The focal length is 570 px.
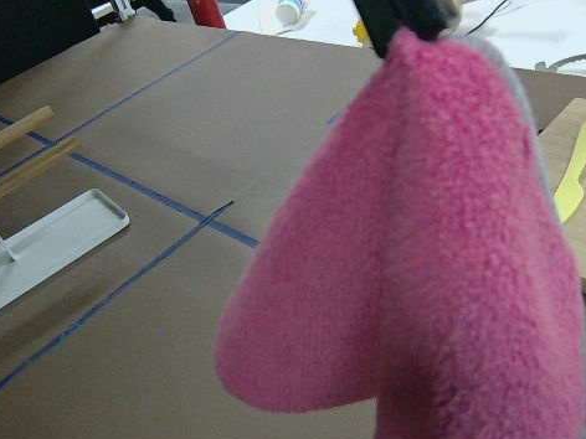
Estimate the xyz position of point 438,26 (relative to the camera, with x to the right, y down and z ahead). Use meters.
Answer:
(0.031, -0.042, 0.120)

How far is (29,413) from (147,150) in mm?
405

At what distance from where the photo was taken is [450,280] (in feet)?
0.35

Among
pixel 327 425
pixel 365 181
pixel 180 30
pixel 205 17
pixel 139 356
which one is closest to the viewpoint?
pixel 365 181

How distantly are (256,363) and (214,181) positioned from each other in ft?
1.83

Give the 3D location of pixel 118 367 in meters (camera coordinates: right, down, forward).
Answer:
(-0.149, 0.127, 0.509)

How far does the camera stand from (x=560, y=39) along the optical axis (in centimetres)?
94.7

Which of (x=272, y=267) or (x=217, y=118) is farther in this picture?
(x=217, y=118)

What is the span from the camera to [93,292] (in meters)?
0.60

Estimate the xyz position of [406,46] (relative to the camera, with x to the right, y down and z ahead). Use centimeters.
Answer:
(2.4, -3.7, 12.0)

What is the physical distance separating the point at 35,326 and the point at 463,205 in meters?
0.56

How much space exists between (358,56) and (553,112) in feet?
1.11

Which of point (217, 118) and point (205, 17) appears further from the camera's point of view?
point (205, 17)

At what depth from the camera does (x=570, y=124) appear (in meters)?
0.57

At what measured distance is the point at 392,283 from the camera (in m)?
0.12

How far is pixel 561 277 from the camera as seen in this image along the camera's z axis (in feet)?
0.36

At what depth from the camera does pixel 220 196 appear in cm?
67.3

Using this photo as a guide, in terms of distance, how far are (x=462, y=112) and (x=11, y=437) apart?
49.5cm

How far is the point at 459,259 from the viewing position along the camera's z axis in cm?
10.6

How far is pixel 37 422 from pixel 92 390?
1.85 inches

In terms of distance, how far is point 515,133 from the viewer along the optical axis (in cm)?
11.1

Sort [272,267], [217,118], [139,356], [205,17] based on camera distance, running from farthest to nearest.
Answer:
[205,17], [217,118], [139,356], [272,267]

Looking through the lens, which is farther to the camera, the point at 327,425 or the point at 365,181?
the point at 327,425
